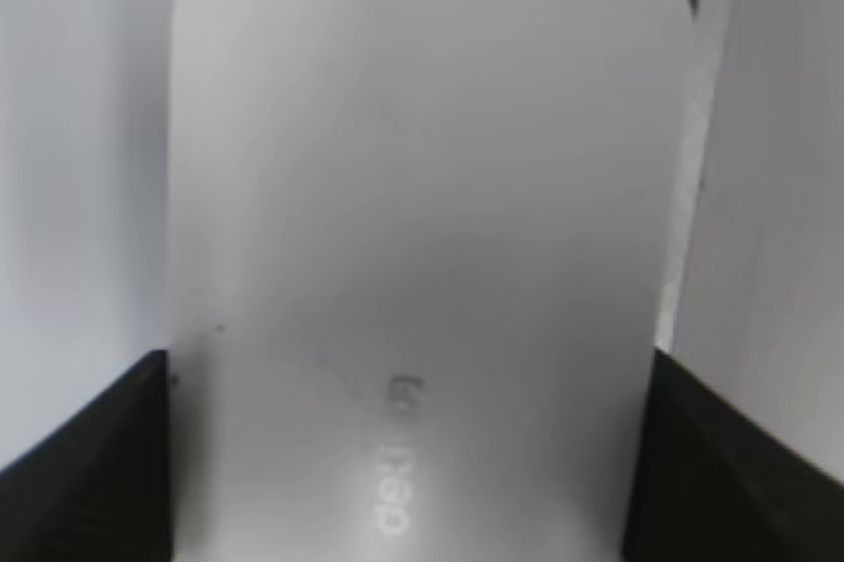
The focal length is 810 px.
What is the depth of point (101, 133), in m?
0.141
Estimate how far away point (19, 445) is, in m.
0.161
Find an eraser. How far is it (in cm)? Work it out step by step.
Position in the image: (425, 110)
Edge pixels: (174, 278), (660, 278)
Apparent span = 660 - 174 = 486 px
Physical span ≈ 6.0 cm
Distance = focal length × physical span / apparent span = 810 × 6.0 / 486 = 10.0 cm
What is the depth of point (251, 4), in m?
0.095
